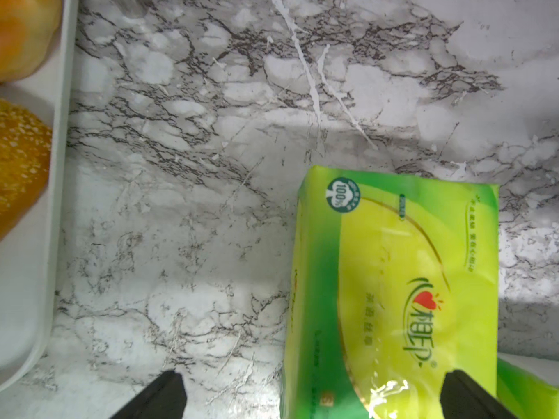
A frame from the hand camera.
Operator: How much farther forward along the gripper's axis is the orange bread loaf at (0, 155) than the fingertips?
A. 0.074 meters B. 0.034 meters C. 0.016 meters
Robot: A
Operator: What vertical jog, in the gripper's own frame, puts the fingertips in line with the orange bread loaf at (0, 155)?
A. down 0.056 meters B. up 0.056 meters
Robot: B
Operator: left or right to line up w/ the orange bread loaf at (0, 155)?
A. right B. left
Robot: B
